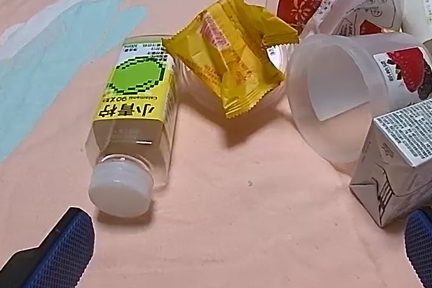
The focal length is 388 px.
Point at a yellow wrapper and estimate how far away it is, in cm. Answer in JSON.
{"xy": [232, 52], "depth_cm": 30.2}
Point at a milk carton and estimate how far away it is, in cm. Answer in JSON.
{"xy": [429, 159], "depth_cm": 20.0}
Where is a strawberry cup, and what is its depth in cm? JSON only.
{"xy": [357, 90], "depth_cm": 25.8}
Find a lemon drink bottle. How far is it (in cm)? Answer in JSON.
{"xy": [135, 125], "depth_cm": 26.0}
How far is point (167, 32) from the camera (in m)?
0.43
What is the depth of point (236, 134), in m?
0.30
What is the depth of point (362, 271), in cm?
21.1
